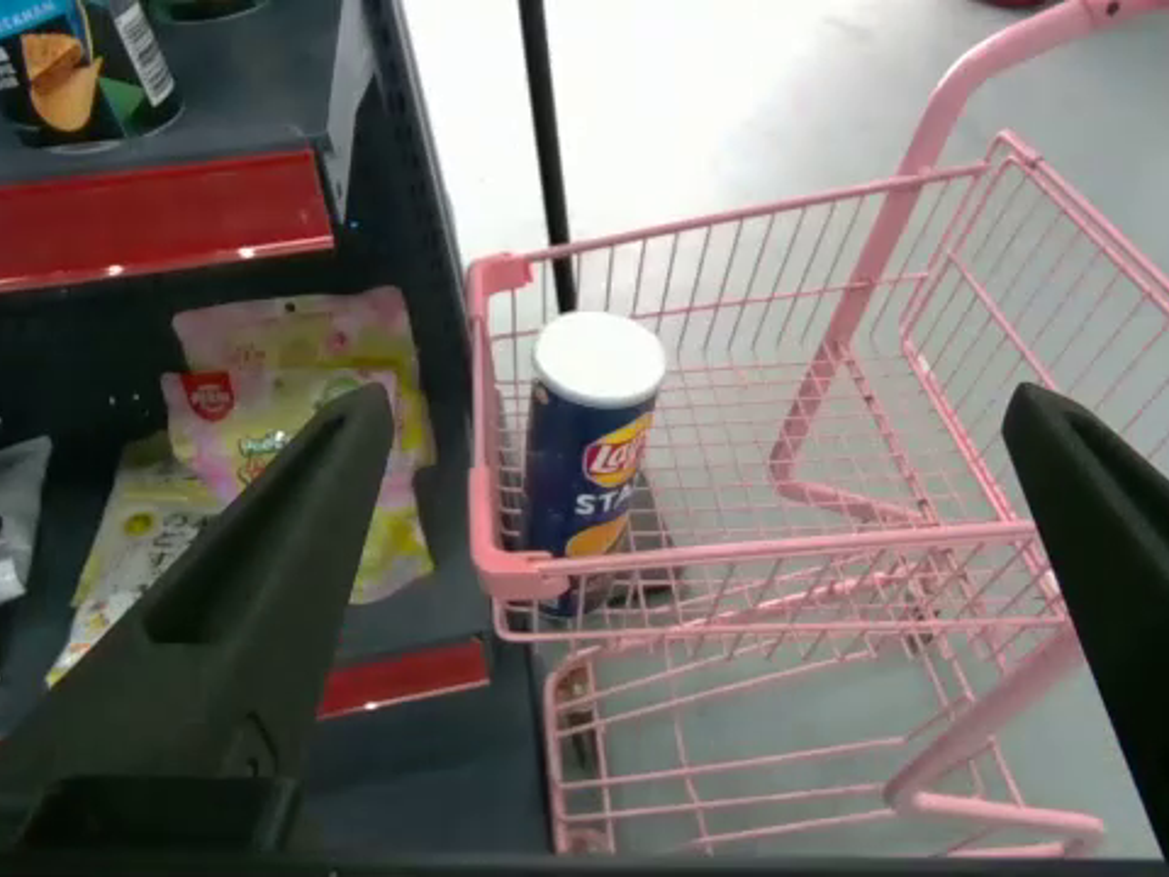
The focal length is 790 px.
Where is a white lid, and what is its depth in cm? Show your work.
Pixel: (600, 364)
Endpoints: (534, 360), (663, 360)
Size in the image = 663 - 534 = 129 px
True size ~ 6.4 cm
Distance from the camera = focal length * true size / size in the image = 790 * 6.4 / 129 = 39.2 cm
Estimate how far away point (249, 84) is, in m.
0.364
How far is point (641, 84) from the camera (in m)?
2.336
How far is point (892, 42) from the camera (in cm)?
252.1
